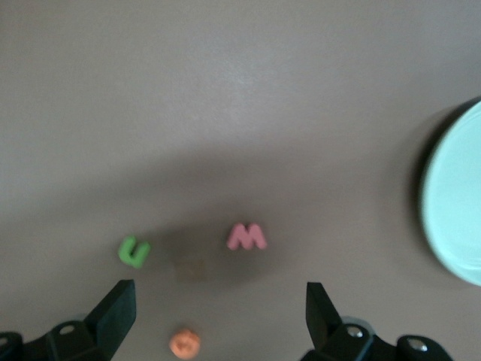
Operator: How far is it, along the gripper's heading, from the fingertips to the pale mint-green round plate at (452, 180)? In mm, please. Answer in JSON.
Robot: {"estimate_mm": 128}
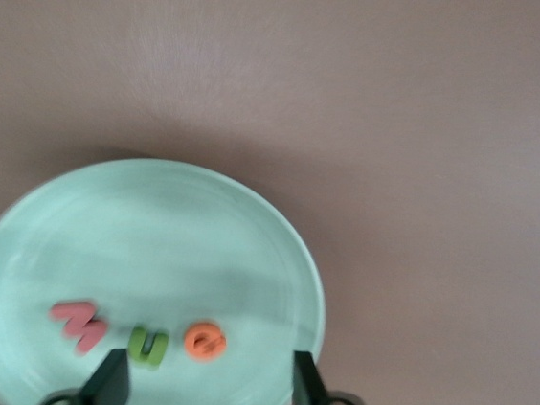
Operator: How far is it, along the gripper's heading, from the fingertips to the pale mint-green round plate at (168, 243)? In mm, please. Answer in JSON.
Robot: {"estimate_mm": 62}
